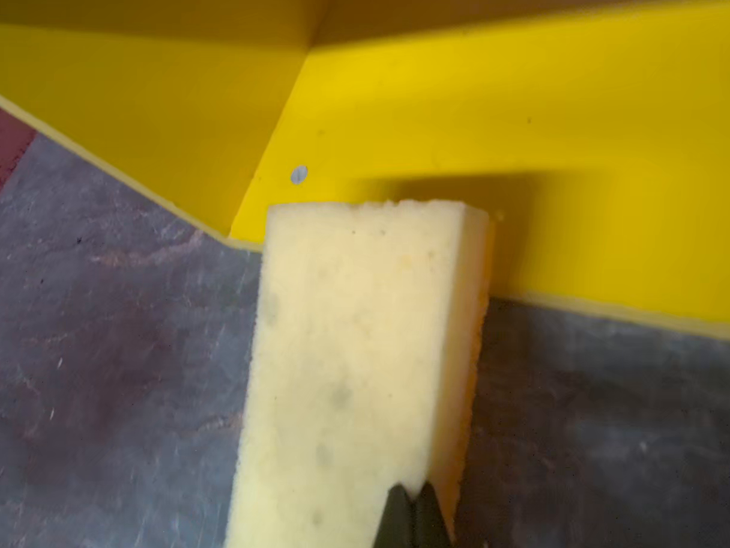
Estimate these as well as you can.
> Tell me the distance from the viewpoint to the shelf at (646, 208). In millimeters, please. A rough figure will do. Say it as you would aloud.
one hundred seventeen millimetres
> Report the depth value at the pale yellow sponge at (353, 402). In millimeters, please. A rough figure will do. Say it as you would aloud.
one hundred two millimetres
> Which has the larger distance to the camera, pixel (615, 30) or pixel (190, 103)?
pixel (190, 103)
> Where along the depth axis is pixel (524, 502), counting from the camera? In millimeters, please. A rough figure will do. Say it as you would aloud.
one hundred sixteen millimetres
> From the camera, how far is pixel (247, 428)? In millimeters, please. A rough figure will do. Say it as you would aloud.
one hundred twenty-nine millimetres
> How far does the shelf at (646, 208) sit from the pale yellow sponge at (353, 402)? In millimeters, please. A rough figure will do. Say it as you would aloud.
one hundred three millimetres
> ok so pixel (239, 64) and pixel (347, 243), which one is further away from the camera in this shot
pixel (239, 64)
